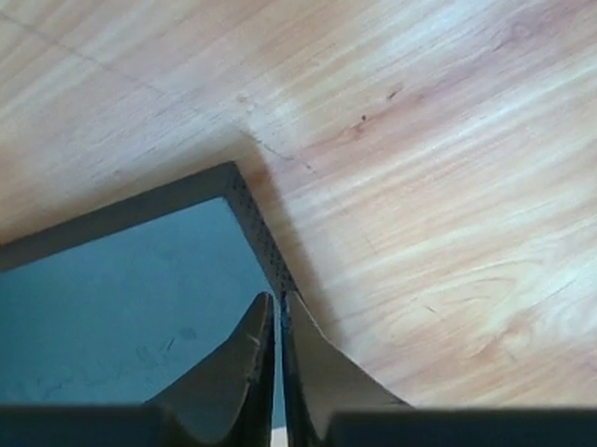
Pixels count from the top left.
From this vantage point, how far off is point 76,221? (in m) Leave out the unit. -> 0.199
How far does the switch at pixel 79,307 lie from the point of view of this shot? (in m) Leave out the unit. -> 0.196
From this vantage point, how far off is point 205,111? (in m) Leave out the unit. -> 0.182
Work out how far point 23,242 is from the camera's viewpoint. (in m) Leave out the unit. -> 0.204
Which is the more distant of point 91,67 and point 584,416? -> point 91,67
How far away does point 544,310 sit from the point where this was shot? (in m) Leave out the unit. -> 0.216
